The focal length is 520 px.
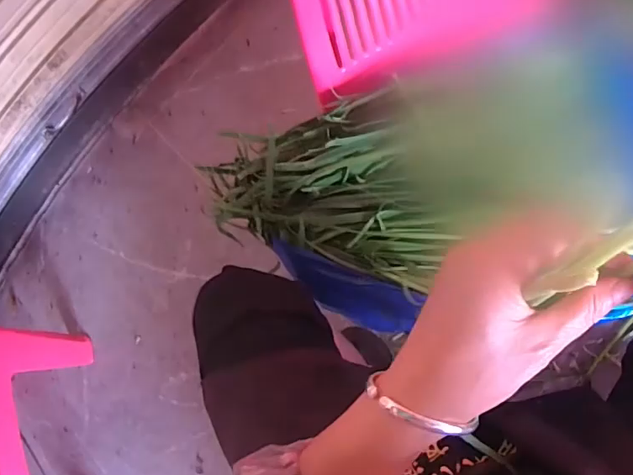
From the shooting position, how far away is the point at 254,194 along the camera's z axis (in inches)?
22.65

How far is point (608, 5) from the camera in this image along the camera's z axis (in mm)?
451

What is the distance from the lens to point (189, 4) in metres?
1.185

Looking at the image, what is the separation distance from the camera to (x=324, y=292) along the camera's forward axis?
0.565 meters

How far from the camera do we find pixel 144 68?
3.846 feet

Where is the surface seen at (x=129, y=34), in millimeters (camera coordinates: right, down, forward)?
(-454, -423, 1058)

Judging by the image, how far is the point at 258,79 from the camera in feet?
3.689

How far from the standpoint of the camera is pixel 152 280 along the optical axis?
1034 millimetres

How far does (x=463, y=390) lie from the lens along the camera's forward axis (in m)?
0.222

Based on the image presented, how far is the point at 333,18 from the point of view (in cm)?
58.1

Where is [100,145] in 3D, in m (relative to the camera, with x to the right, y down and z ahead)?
(-0.530, -0.194, 1.147)

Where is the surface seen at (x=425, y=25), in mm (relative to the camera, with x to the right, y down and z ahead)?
(127, -266, 605)
